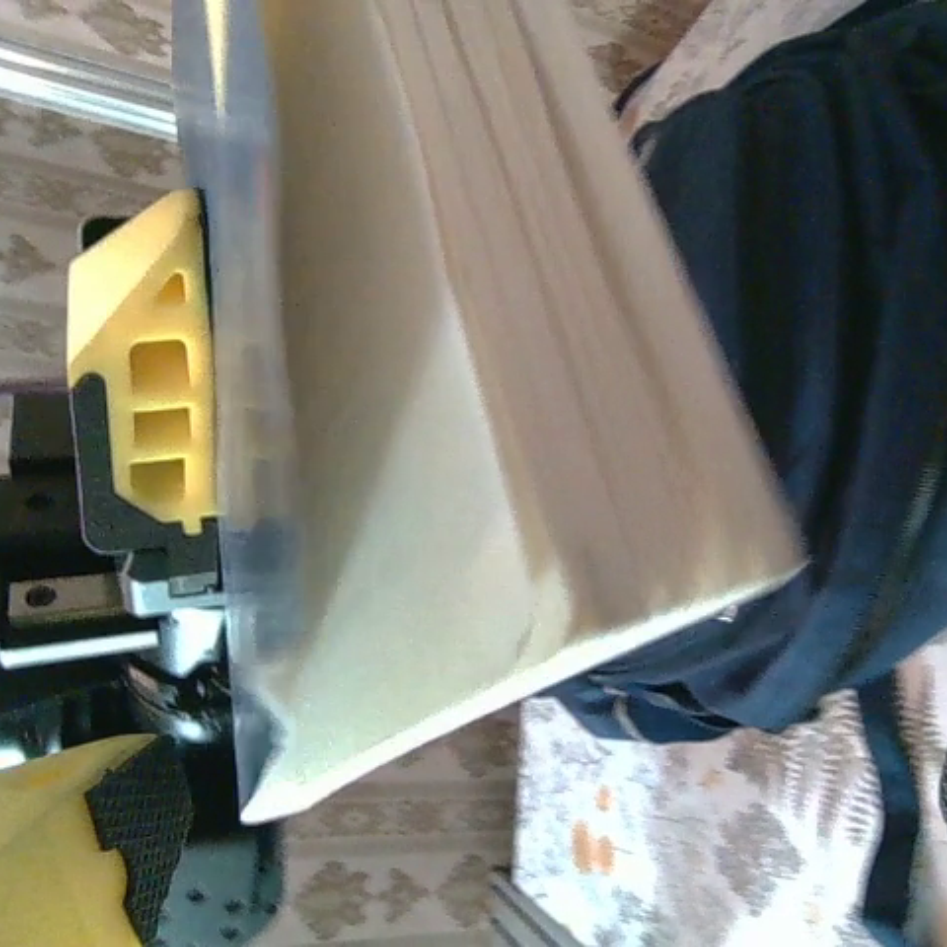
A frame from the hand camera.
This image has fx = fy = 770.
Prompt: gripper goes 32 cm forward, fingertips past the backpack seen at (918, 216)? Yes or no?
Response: Yes

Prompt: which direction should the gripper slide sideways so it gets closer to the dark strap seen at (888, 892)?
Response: right

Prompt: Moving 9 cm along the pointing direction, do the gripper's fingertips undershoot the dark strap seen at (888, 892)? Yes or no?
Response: Yes

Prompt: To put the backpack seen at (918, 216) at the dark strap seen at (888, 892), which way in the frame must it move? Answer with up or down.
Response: down

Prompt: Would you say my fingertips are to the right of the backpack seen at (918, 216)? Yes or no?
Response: No

